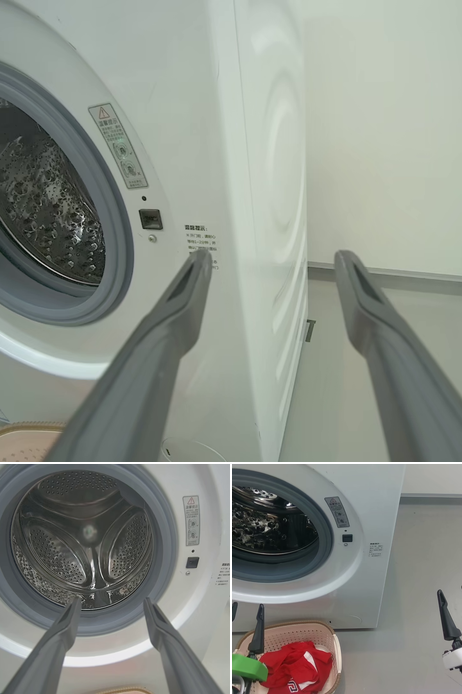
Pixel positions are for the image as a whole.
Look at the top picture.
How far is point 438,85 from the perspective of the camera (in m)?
0.66

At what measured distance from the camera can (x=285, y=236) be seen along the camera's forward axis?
0.47 m

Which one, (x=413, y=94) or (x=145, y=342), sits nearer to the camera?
(x=145, y=342)

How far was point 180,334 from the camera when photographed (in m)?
0.08

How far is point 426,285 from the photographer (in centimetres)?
87.0

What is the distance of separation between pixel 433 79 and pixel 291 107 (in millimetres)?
431

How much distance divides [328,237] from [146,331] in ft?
2.77

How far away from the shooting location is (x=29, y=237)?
566 millimetres

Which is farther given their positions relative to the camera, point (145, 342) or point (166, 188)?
point (166, 188)

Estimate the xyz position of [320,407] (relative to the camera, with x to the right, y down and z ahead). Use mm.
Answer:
(169, 337, 565)

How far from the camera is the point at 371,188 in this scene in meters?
0.78

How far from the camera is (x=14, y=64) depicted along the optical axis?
0.958 ft

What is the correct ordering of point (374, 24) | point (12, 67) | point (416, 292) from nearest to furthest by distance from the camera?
point (12, 67), point (374, 24), point (416, 292)

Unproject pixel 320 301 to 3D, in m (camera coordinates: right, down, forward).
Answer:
(0.252, 0.197, 0.864)

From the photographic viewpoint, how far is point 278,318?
1.447 feet

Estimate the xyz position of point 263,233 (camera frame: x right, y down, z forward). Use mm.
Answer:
(36, 2, 350)

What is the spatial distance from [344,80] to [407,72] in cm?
13.4

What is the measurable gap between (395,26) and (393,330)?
79.5 centimetres

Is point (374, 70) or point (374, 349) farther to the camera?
point (374, 70)

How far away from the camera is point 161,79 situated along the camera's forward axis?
23.8 centimetres

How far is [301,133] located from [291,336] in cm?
36.1

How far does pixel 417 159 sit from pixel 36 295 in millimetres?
803

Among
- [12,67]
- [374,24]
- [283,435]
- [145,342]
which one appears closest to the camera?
[145,342]
